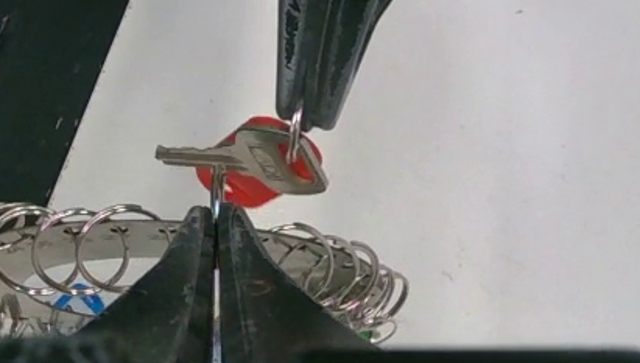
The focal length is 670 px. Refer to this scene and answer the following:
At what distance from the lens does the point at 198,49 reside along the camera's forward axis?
0.412m

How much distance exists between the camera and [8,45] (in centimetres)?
36.7

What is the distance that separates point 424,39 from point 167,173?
21.4cm

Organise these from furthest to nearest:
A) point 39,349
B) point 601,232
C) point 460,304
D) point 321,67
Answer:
point 601,232
point 460,304
point 321,67
point 39,349

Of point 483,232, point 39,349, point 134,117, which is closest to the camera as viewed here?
point 39,349

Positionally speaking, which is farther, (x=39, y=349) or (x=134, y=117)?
(x=134, y=117)

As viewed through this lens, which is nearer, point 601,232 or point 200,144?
point 200,144

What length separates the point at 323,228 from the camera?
392 millimetres

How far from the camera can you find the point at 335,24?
5.46 inches

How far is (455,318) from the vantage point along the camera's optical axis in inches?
15.70

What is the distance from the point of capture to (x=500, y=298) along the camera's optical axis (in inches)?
16.36

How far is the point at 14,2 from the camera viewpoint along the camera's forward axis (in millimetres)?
379

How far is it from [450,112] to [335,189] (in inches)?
4.23

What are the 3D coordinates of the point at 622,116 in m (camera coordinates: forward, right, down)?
(0.517, 0.215, -0.048)

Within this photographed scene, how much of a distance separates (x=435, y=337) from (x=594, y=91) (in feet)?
0.785

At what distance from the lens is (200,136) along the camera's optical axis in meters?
0.387

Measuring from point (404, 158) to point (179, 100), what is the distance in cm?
14.4

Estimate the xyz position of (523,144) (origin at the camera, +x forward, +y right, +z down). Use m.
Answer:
(0.472, 0.134, -0.026)

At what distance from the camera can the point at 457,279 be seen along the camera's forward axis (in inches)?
16.15

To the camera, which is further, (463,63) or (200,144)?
(463,63)

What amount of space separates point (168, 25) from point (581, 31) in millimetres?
321

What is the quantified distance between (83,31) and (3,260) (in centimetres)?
25.9

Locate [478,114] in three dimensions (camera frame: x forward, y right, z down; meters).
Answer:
(0.469, 0.104, -0.046)
